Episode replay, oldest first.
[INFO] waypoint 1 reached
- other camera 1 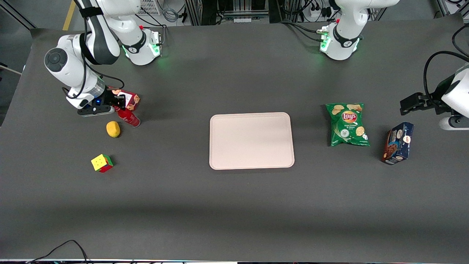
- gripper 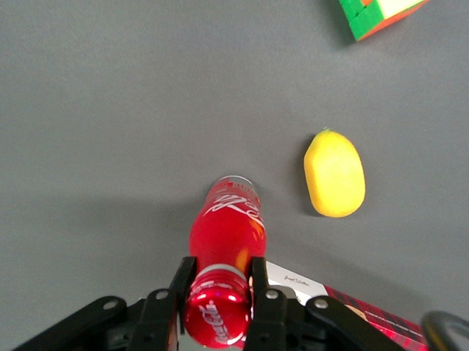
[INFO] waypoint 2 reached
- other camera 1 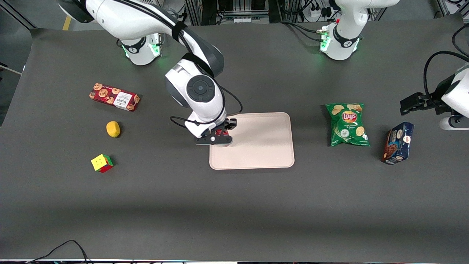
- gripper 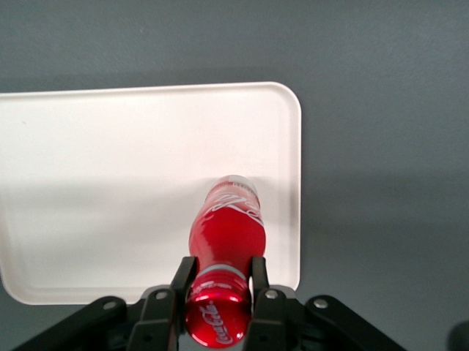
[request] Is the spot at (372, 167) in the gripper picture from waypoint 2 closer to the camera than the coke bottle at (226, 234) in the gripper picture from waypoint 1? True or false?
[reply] false
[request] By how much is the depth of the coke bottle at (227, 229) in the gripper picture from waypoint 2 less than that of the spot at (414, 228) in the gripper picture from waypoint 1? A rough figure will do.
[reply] 0.14 m
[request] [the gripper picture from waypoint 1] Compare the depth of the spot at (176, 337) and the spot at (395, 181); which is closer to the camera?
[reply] the spot at (176, 337)
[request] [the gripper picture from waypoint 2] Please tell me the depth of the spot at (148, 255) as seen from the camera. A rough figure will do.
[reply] 0.36 m
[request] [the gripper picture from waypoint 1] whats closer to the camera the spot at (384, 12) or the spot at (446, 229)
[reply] the spot at (384, 12)
